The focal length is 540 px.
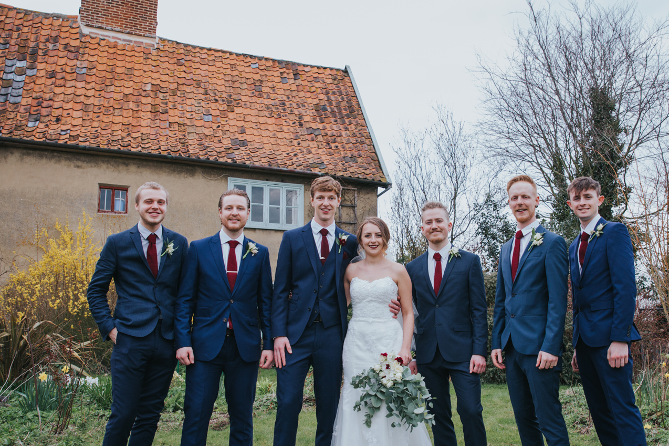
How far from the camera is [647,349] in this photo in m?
8.14

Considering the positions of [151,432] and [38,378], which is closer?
[151,432]

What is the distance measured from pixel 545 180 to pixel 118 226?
11945mm

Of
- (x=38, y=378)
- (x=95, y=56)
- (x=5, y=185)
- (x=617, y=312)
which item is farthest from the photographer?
(x=95, y=56)

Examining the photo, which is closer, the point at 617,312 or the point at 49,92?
the point at 617,312

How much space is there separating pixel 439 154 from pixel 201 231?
34.8 ft

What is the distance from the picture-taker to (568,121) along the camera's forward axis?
617 inches

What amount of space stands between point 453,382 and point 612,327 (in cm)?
122

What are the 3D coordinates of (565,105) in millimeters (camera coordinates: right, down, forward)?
(7010, -3556, 15871)

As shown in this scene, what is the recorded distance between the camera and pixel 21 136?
11787 mm

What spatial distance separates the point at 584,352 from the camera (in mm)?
3686

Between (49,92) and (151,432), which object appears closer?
(151,432)

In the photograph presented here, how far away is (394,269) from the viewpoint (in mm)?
4201

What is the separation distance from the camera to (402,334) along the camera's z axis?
13.6ft

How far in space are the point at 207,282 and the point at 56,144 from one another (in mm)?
9486

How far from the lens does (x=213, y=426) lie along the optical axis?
20.6 feet

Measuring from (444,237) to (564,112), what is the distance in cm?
1355

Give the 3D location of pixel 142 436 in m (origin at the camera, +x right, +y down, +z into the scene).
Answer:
(-1.36, 1.53, 3.87)

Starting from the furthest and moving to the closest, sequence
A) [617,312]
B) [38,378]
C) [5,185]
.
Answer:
[5,185] > [38,378] > [617,312]

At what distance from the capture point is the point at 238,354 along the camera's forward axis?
3898 millimetres

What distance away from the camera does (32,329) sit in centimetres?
747

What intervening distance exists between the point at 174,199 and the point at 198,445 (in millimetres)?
9495

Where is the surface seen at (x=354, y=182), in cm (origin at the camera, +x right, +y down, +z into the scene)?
(52, -101, 1352)
